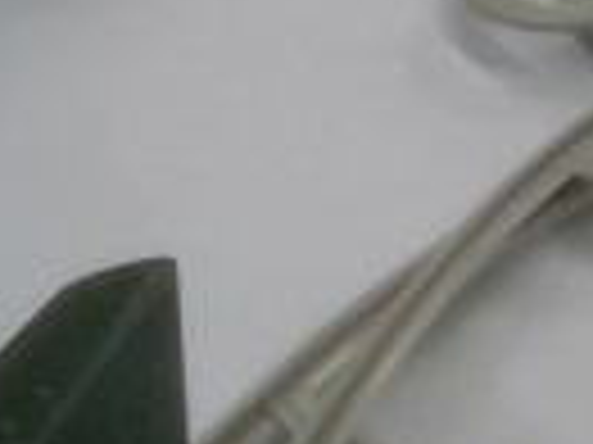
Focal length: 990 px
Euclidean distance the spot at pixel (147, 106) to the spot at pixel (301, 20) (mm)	57
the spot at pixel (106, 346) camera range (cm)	8.1
